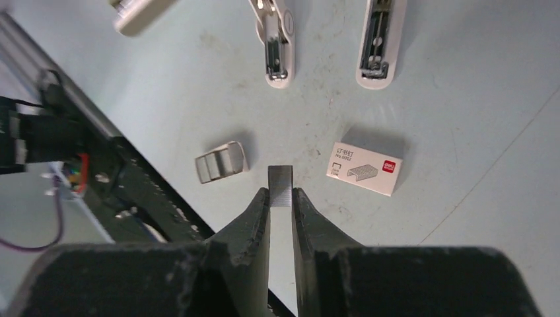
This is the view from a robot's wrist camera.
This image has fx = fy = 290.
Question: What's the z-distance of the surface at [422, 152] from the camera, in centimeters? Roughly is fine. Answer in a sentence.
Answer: Looking through the camera, the surface at [422, 152] is about 22 centimeters away.

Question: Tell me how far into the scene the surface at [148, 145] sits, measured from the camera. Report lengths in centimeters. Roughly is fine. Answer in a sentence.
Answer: The surface at [148, 145] lies at roughly 35 centimeters from the camera.

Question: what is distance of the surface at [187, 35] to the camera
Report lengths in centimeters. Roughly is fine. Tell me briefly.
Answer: The surface at [187, 35] is at a depth of 31 centimeters.

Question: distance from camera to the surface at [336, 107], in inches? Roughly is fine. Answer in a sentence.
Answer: The surface at [336, 107] lies at roughly 10 inches from the camera.

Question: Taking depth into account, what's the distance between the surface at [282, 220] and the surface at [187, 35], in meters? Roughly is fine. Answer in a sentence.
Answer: The segment joining the surface at [282, 220] and the surface at [187, 35] has a length of 0.23 meters.

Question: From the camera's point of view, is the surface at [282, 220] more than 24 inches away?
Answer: No

